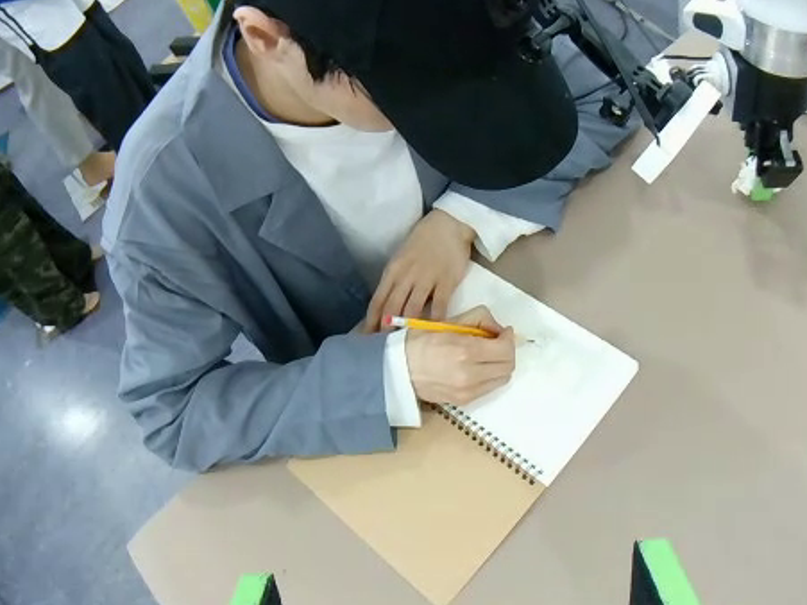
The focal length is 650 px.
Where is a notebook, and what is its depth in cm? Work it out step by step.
Pixel: (433, 503)
Opposite edges: (364, 539), (561, 317)
Span in pixels = sqrt((561 - 364)**2 + (539 - 317)**2) = 297 px
Actual span ~ 27.7 cm
Distance = focal length * actual span / span in pixels = 650 * 27.7 / 297 = 60.6 cm
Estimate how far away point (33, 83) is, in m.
1.67
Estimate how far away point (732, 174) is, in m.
0.61
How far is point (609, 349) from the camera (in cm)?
57.8
